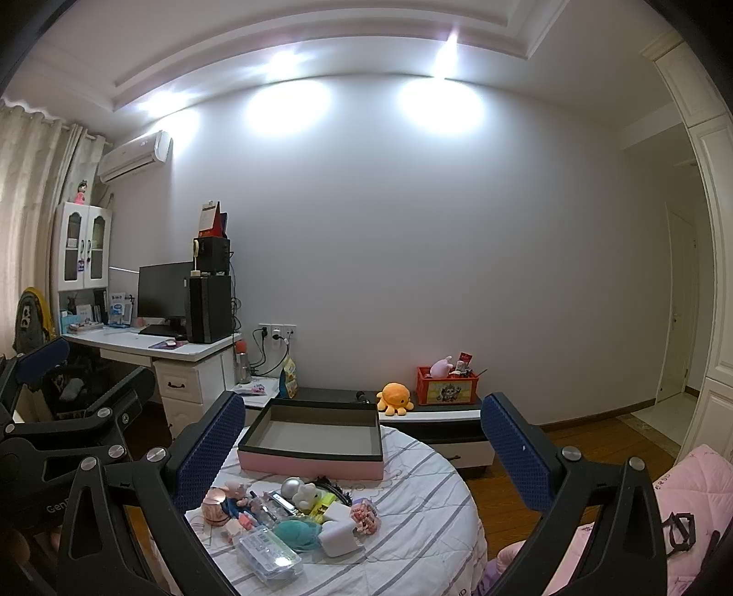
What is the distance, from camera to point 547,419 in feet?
5.57

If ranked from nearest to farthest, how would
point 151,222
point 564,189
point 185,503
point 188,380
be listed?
point 185,503 < point 188,380 < point 564,189 < point 151,222

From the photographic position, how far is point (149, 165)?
156.7 cm

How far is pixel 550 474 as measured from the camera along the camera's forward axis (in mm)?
60

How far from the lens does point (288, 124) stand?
1548 mm

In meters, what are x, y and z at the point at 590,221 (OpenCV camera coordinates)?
(1.732, -0.699, 1.519)

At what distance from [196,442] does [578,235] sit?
2.28 meters

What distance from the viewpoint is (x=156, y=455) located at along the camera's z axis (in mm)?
64

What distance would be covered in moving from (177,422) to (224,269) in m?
0.93

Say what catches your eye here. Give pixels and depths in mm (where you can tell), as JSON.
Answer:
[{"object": "clear plastic case", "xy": [268, 548]}, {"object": "orange plush", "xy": [395, 398], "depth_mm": 1401}, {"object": "round table", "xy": [426, 518], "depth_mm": 357}]

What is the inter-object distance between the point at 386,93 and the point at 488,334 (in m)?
1.75

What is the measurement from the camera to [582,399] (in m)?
1.67

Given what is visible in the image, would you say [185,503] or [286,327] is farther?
[286,327]

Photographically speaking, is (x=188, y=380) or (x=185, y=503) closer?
(x=185, y=503)

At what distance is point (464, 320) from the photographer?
1646 mm

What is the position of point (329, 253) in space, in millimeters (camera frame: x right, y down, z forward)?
(-184, -359, 1632)

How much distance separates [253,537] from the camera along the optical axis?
27.3 centimetres

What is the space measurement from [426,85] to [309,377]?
7.137ft
